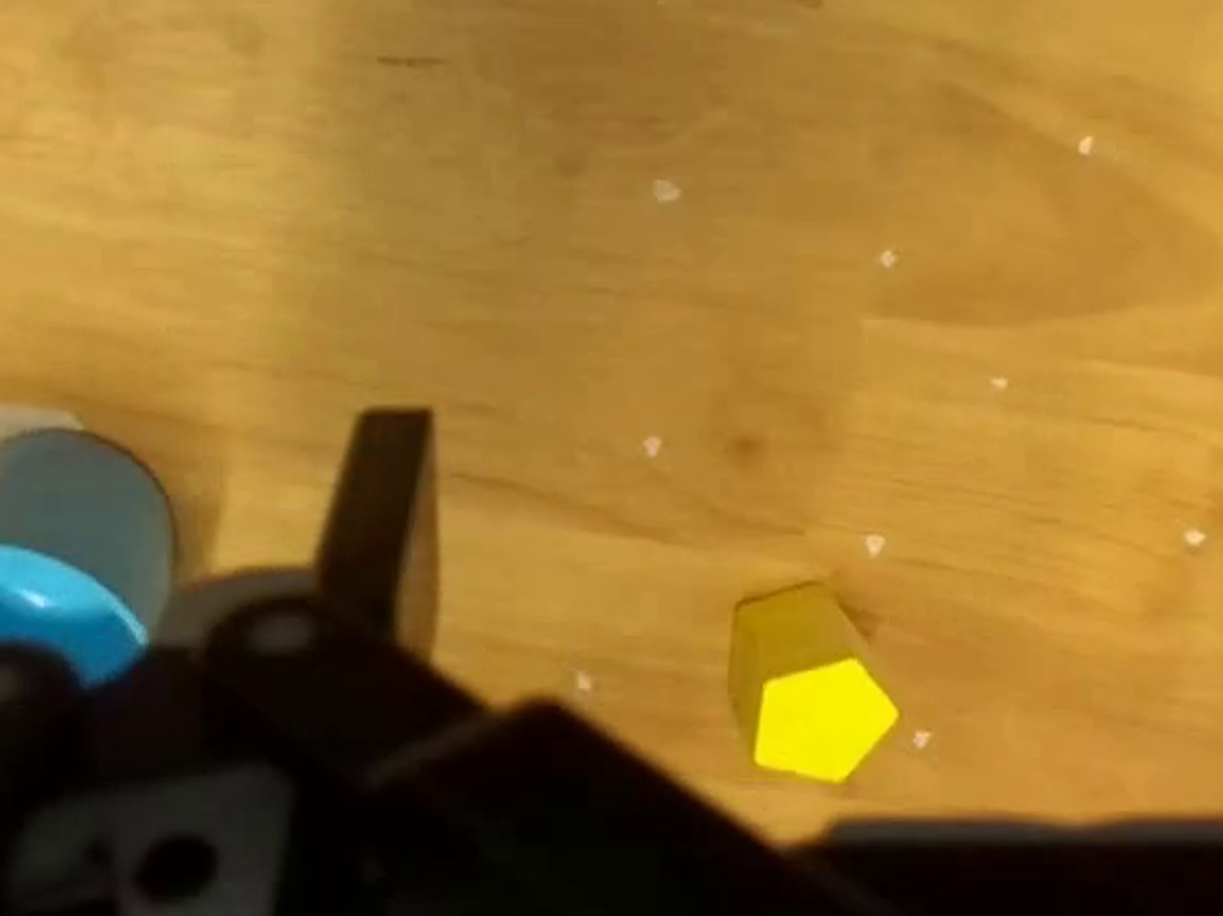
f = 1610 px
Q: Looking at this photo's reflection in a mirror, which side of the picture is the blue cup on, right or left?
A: Right.
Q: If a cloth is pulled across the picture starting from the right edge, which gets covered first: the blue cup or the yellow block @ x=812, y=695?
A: The yellow block.
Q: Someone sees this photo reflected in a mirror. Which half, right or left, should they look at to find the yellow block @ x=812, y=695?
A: Left.
